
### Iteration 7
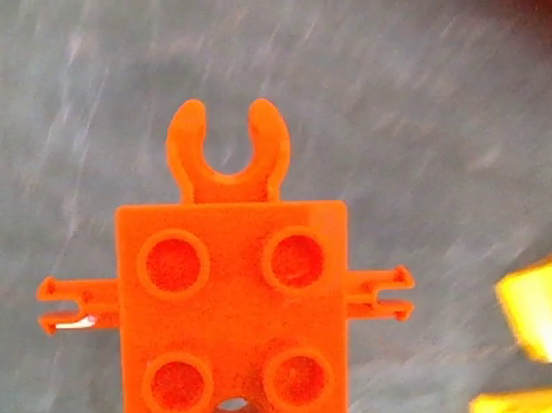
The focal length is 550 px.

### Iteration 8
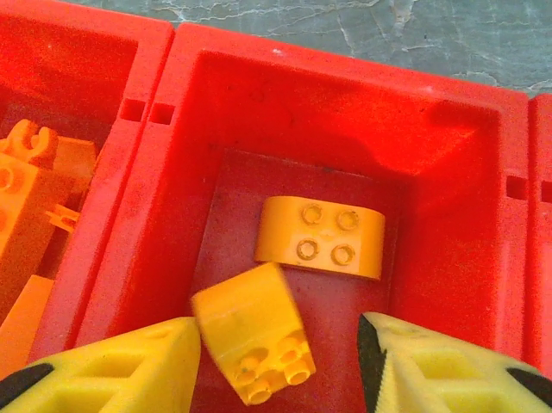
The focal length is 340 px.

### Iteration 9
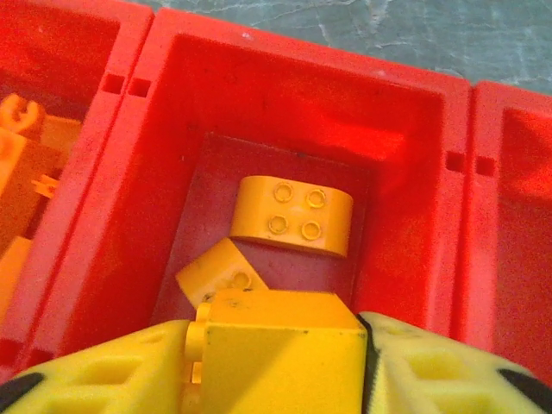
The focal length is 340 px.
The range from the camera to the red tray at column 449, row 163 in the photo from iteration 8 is 13.5 cm.
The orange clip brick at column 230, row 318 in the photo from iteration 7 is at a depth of 7.4 cm.
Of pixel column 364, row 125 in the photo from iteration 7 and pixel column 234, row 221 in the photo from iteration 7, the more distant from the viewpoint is pixel column 364, row 125 in the photo from iteration 7.
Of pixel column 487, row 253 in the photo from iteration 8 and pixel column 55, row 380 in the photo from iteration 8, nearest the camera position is pixel column 55, row 380 in the photo from iteration 8.
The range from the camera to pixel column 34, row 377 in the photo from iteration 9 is 6.1 cm.
